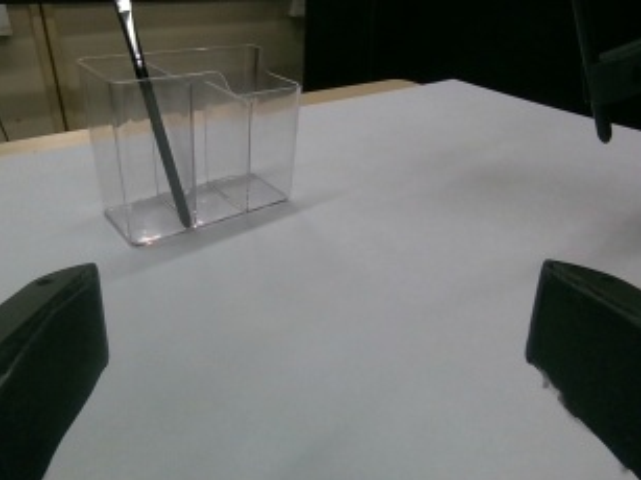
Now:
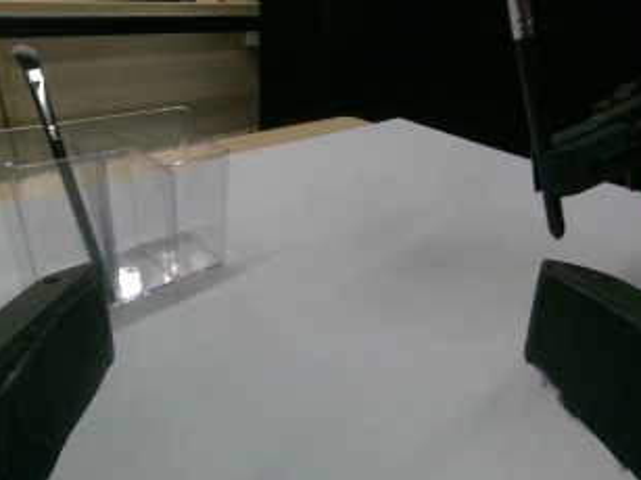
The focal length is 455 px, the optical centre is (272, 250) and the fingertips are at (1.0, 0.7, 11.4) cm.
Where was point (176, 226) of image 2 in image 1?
[249, 162]
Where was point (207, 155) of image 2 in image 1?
[282, 91]
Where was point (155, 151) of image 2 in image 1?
[229, 89]
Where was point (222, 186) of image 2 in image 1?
[293, 129]
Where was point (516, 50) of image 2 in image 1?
out of view
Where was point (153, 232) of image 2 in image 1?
[224, 170]
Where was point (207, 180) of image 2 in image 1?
[280, 119]
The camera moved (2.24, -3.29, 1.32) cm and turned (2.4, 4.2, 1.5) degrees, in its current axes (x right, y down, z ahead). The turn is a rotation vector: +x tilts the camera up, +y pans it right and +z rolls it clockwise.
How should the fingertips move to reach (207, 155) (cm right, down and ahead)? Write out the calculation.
Same point in image 1: (282, 91)
Lens distortion: small
With the camera's turn undone = (282, 91) rotated by (-2.4, -4.2, -1.5) degrees = (245, 112)
Parallax in y = 112 − 155 = -43 px
Pixels from centre = 112 − 250 = -138 px
Depth = (focal length × move down − pixels from centre × move ahead) ÷ parallax = (455 × (-3.29) − (-138) × 1.32) ÷ (-43) = (-1496.95 − (-182.16)) ÷ (-43) = -1314.79 ÷ (-43) = 30.6 cm
Right of the camera = (x − centre x) × depth ÷ focal length = (207 − 272) × 30.6 ÷ 455 = -4.4 cm
Down from the camera = (y − centre y) × depth ÷ focal length = (155 − 250) × 30.6 ÷ 455 = -6.4 cm
Offset = (right, down, depth) − fingertips = (-4.4, -6.4, 30.6) − (1.0, 0.7, 11.4) = (-5.4, -7.1, 19.2) cm
Between the fingers? no
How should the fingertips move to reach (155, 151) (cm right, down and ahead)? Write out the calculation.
Same point in image 1: (229, 89)
Lens distortion: small
With the camera's turn undone = (229, 89) rotated by (-2.4, -4.2, -1.5) degrees = (192, 110)
Parallax in y = 110 − 151 = -41 px
Pixels from centre = 110 − 250 = -140 px
Depth = (focal length × move down − pixels from centre × move ahead) ÷ parallax = (455 × (-3.29) − (-140) × 1.32) ÷ (-41) = (-1496.95 − (-184.8)) ÷ (-41) = -1312.15 ÷ (-41) = 32.0 cm
Right of the camera = (x − centre x) × depth ÷ focal length = (155 − 272) × 32.0 ÷ 455 = -8.2 cm
Down from the camera = (y − centre y) × depth ÷ focal length = (151 − 250) × 32.0 ÷ 455 = -7.0 cm
Offset = (right, down, depth) − fingertips = (-8.2, -7.0, 32.0) − (1.0, 0.7, 11.4) = (-9.2, -7.7, 20.6) cm
Between the fingers? no
